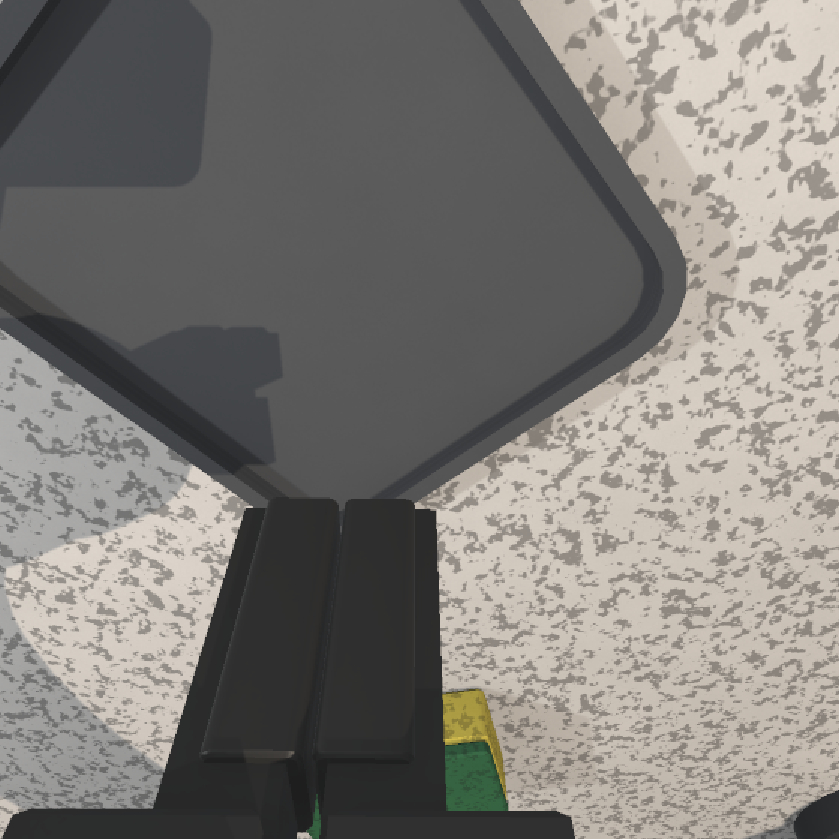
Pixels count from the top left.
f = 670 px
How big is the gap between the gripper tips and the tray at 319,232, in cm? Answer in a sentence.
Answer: The separation between the fingertips and the tray at 319,232 measures 9.5 cm.
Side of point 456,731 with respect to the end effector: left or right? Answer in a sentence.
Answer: In this image, point 456,731 sits on the gripper's right.
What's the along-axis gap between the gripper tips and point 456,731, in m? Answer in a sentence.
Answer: The forward offset of point 456,731 from the gripper's fingertips along the gripper's pointing direction is 0.081 m.
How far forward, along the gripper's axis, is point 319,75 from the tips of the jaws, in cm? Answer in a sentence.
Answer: The approach-axis offset between the TCP and point 319,75 is 9.2 cm.
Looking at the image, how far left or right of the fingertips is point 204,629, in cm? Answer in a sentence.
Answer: Measured left/right from the fingertips, point 204,629 sits 7.5 cm to the left.
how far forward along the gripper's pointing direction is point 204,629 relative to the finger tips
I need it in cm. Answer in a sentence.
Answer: The forward distance from the fingertips along the gripper's pointing direction to point 204,629 is 10.0 cm.
